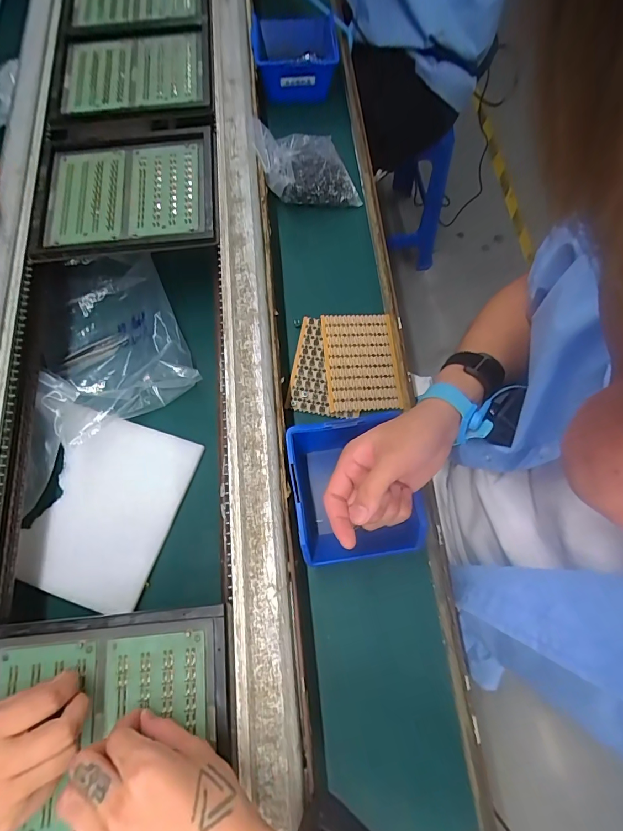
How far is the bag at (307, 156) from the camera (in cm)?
55.9
